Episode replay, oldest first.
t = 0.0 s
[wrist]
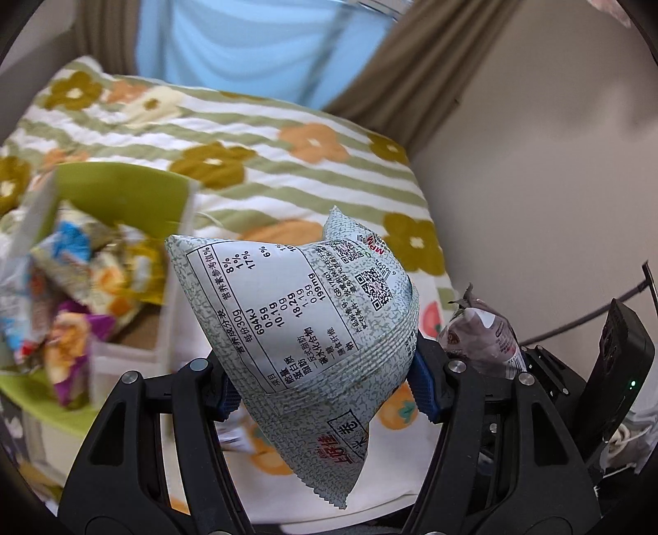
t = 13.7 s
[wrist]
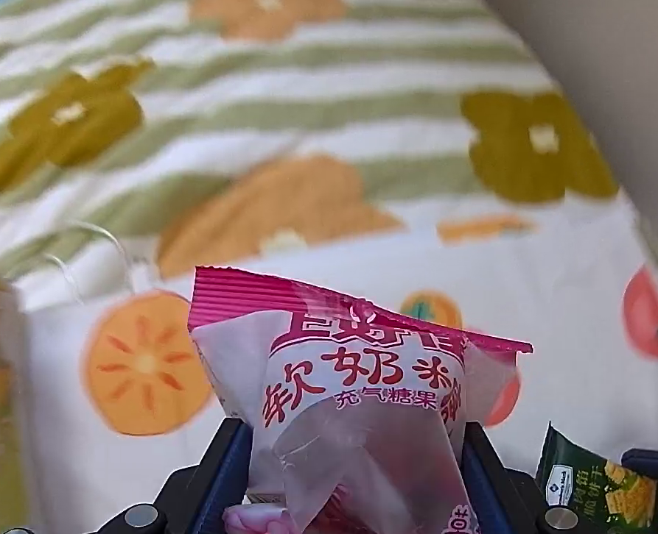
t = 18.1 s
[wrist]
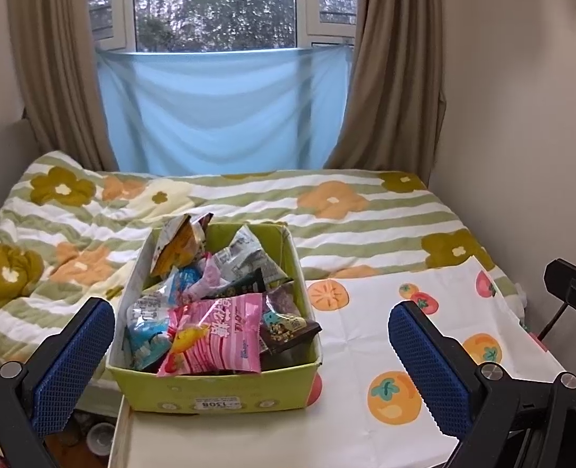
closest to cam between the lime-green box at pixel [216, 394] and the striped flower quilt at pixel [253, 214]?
The lime-green box.
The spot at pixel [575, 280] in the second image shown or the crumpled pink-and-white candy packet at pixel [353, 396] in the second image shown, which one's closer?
The crumpled pink-and-white candy packet at pixel [353, 396] in the second image shown.
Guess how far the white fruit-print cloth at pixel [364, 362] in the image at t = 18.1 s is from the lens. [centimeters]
48.4 cm.
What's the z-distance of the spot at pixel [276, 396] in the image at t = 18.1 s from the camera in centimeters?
37.2 cm.
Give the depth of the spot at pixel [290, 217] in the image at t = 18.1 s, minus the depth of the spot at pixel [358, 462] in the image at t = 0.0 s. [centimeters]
113.2 cm.
